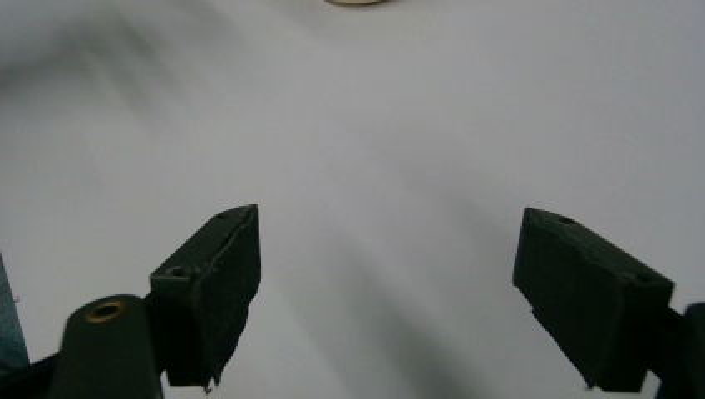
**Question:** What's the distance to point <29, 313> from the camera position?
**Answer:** It's roughly 0.187 m from the lens.

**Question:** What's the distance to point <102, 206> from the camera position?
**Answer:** It's roughly 0.219 m from the lens.

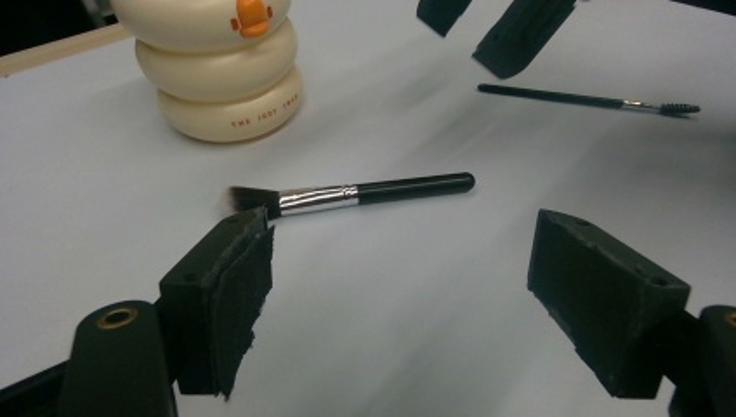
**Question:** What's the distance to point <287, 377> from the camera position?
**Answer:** It's roughly 0.167 m from the lens.

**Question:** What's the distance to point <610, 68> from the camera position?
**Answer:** It's roughly 0.345 m from the lens.

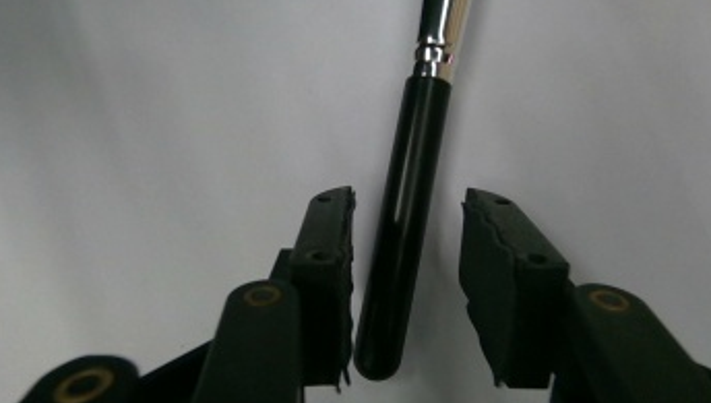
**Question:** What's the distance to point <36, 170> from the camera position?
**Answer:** It's roughly 0.137 m from the lens.

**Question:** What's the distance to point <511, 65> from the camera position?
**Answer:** It's roughly 0.119 m from the lens.

